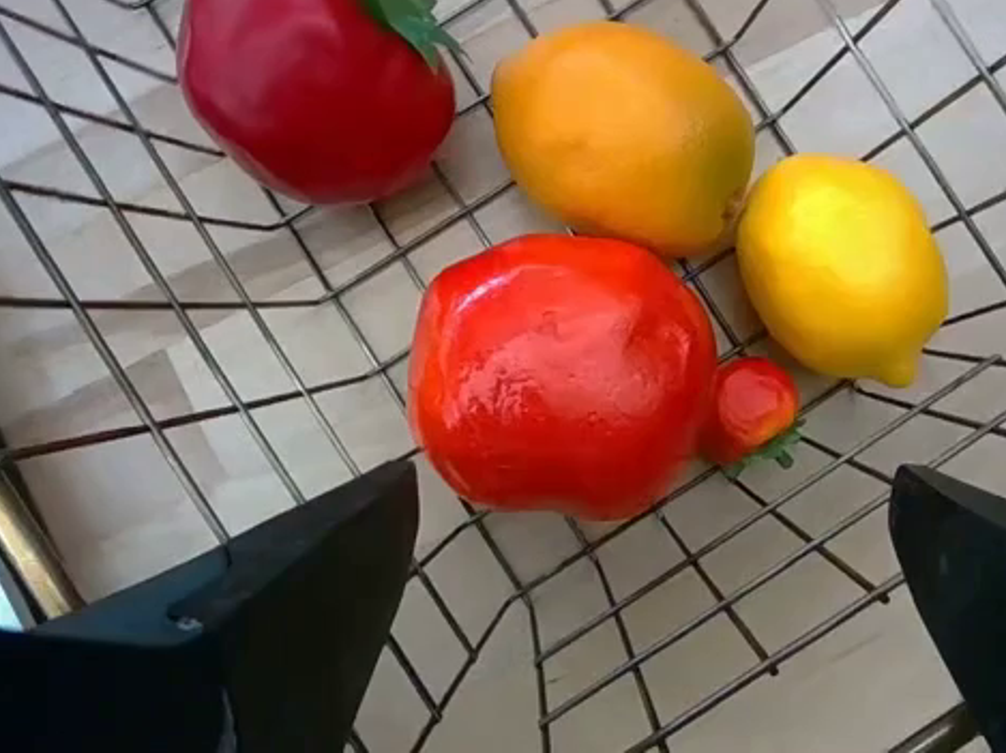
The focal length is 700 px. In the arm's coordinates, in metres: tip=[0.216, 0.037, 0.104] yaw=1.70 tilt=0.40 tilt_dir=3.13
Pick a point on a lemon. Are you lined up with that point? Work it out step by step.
Lemon: pixel (841, 267)
Spot straight below the gripper: (598, 466)
Offset right in the image: about 0.064 m
Offset up in the image: about 0.050 m
Image right, in the arm's axes = (cos(yaw), sin(yaw)) = (cos(1.70), sin(1.70)) = (-0.129, 0.992)
Image up, in the arm's axes = (-sin(yaw), cos(yaw)) = (-0.992, -0.129)
Move = offset right * image right + offset up * image up = 0.064 * (-0.129, 0.992) + 0.050 * (-0.992, -0.129) = (-0.058, 0.057) m
Goal = tip + move = (0.216, 0.037) + (-0.058, 0.057) = (0.158, 0.094) m
Distance to move = sqrt((-0.058)^2 + 0.057^2) = 0.081 m
Lined up (within 0.02 m)? 0.081 >= 0.02, so no
